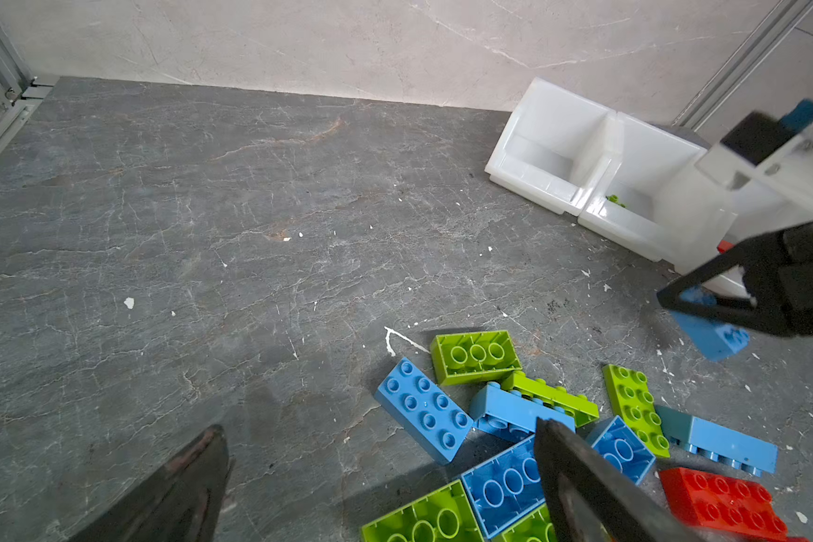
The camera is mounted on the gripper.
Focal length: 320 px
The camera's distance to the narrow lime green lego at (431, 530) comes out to 17.7 centimetres.
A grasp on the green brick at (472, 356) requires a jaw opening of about 3.7 centimetres.
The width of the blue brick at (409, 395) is 3.4 centimetres.
